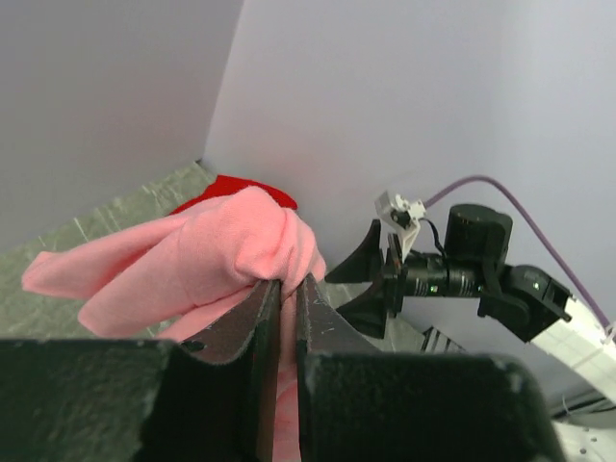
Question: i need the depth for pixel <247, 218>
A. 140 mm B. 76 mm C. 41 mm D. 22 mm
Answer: A.

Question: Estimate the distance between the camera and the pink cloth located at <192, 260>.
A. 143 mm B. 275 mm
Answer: A.

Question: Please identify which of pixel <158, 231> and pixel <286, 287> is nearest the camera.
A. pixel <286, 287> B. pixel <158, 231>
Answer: A.

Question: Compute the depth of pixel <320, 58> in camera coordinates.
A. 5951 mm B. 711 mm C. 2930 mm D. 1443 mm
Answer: B.

